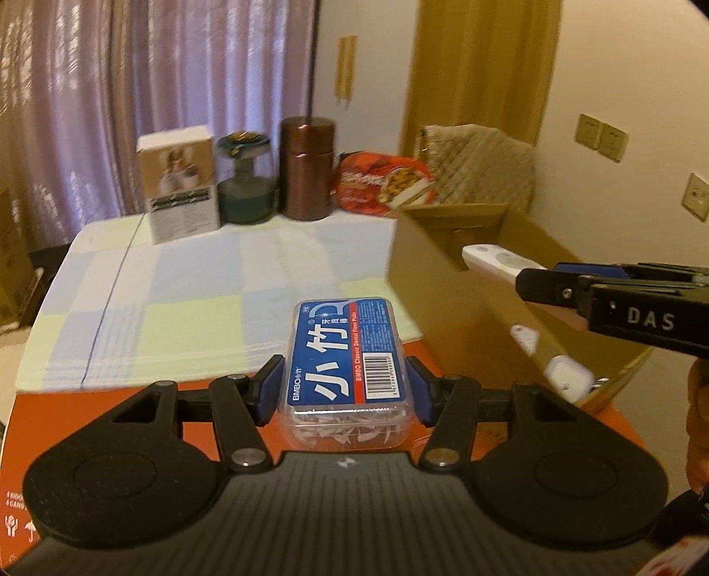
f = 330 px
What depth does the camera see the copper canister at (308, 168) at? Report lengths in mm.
583 millimetres.

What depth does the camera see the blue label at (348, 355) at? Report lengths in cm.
14.1 centimetres.

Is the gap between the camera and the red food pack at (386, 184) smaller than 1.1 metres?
Yep.

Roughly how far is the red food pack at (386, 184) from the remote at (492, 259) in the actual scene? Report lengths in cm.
49.2 centimetres.

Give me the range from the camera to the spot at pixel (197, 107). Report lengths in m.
1.155 metres.

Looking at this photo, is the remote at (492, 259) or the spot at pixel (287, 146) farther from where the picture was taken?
The spot at pixel (287, 146).

